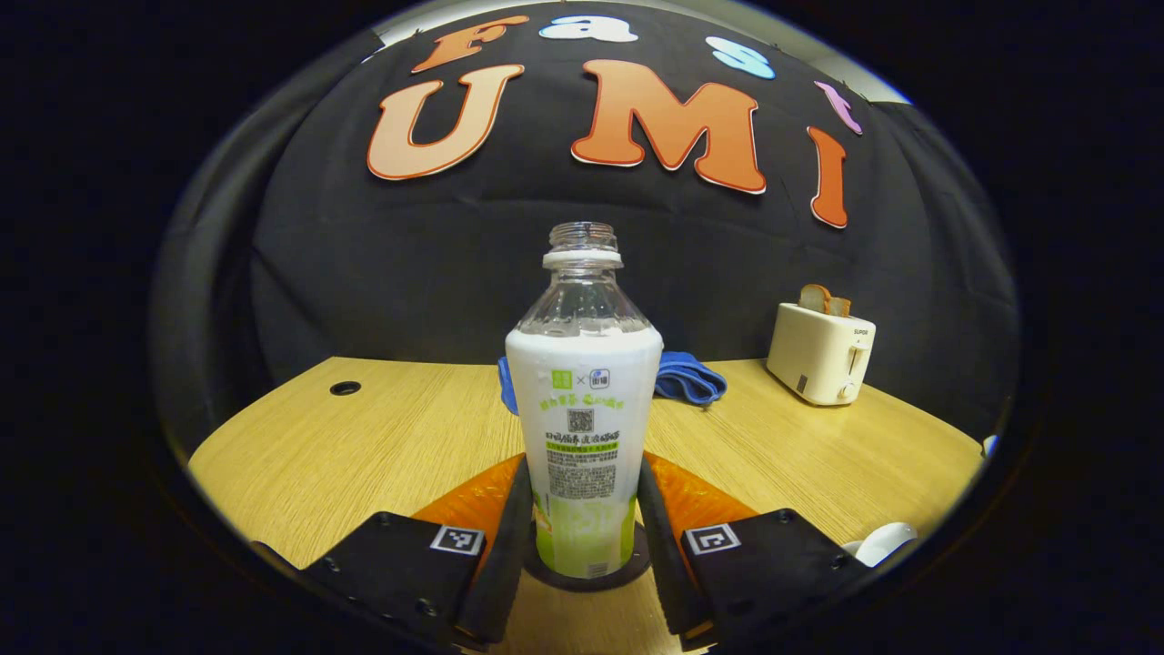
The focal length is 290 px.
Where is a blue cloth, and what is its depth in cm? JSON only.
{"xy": [688, 383], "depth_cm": 34.7}
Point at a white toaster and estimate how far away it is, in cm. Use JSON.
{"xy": [822, 344], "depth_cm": 32.3}
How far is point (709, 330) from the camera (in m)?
0.49
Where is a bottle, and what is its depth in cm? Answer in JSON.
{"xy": [584, 344], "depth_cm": 8.2}
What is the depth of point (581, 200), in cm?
37.4
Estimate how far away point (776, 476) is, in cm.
19.4
